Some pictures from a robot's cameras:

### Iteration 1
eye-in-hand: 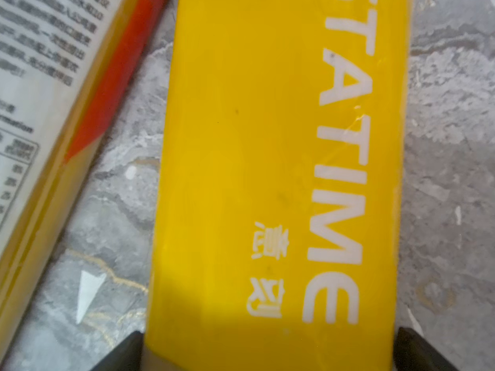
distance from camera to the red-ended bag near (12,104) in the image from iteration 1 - 89 mm
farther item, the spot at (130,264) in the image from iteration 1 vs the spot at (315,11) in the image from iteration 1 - the spot at (130,264) in the image from iteration 1

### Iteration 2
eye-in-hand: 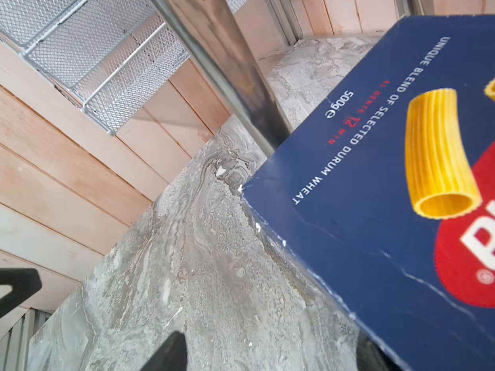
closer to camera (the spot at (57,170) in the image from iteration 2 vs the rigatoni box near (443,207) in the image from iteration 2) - the rigatoni box near (443,207) in the image from iteration 2
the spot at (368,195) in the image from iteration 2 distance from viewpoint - 101 mm
